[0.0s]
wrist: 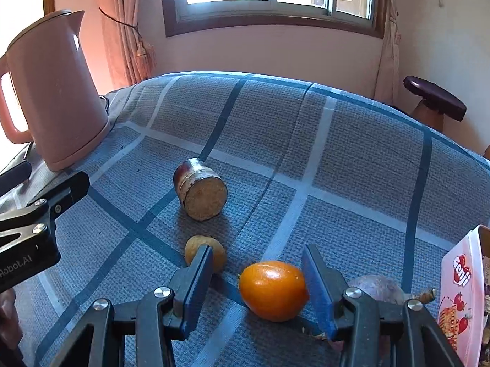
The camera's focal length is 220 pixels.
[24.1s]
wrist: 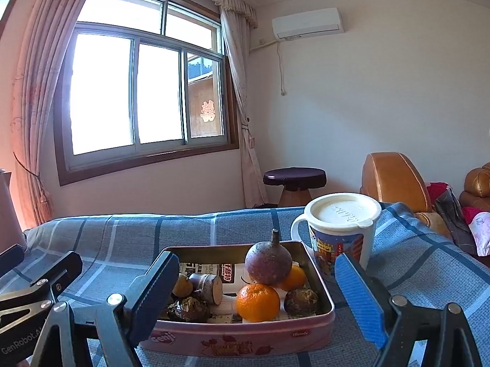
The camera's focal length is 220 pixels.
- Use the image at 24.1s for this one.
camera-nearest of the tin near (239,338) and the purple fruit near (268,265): tin
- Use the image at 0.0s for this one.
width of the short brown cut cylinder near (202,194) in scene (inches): 1.4
